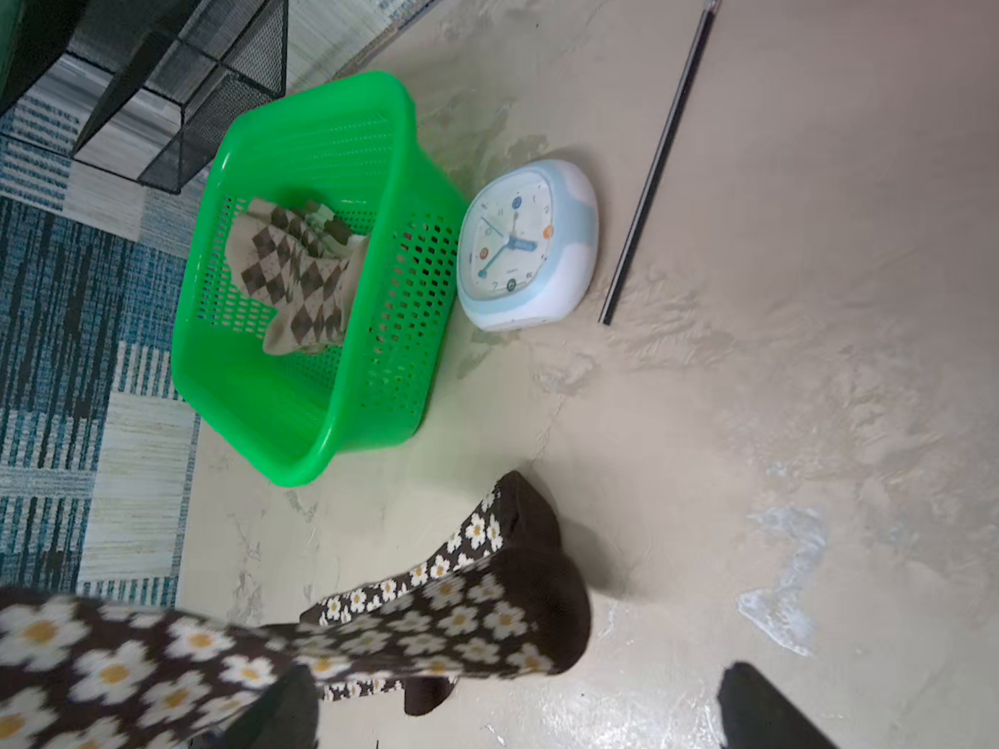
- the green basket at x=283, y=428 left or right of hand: Left.
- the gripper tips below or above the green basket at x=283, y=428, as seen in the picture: Below.
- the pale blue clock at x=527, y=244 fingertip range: 10.3 in.
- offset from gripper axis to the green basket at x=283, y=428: Left: 7.9 in, then down: 4.0 in.
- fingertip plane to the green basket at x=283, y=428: 11.9 in.
